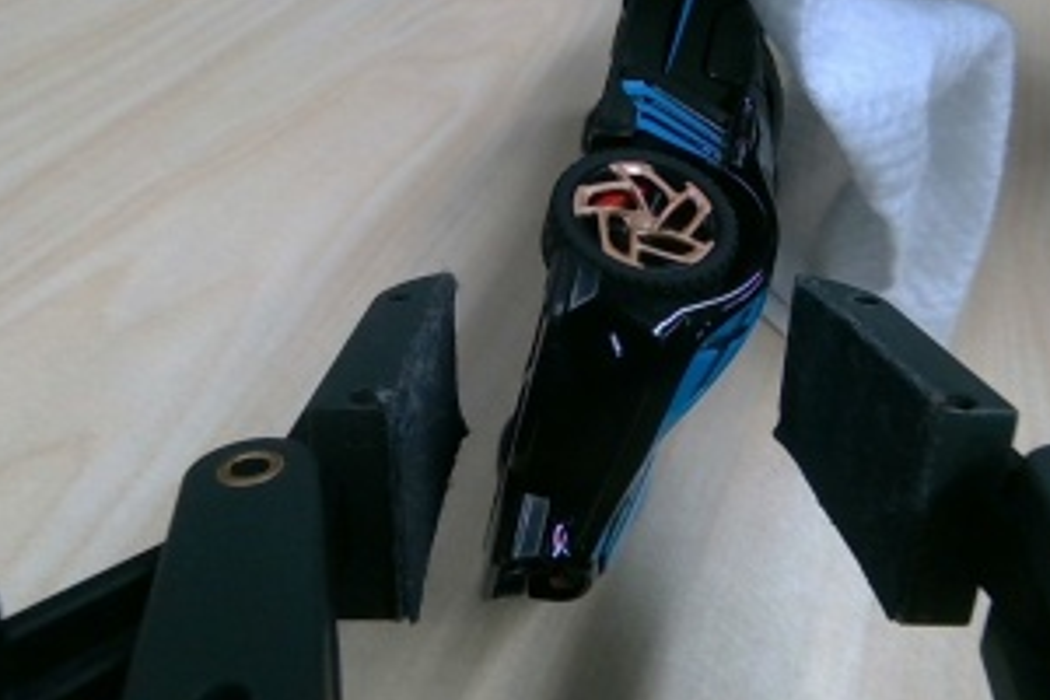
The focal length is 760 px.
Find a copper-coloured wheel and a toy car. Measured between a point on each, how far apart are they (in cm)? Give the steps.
Copper-coloured wheel: pixel (652, 218), depth ≈ 8.3 cm
Toy car: pixel (652, 320), depth ≈ 7.8 cm
Offset across the image ≈ 1.1 cm
Depth offset = 8.3 − 7.8 = 0.5 cm
Straight-line distance = √(offset across the image² + depth offset²) = √(1.1² + 0.5²) = 1.2 cm
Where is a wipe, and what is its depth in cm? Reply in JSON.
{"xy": [883, 92], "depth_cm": 12.2}
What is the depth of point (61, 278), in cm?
14.4
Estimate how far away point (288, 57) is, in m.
0.197
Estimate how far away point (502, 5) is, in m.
0.228
